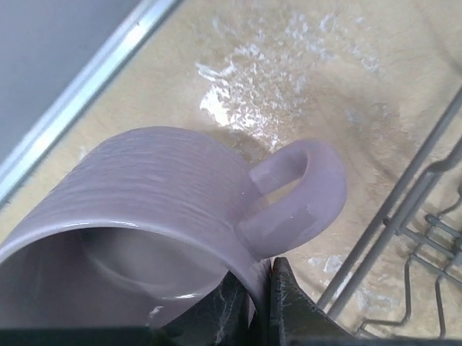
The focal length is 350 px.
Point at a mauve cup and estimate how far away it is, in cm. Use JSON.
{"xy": [163, 211], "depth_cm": 9.6}
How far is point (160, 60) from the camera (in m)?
0.233
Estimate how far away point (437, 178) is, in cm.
16.9
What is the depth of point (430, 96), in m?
0.241
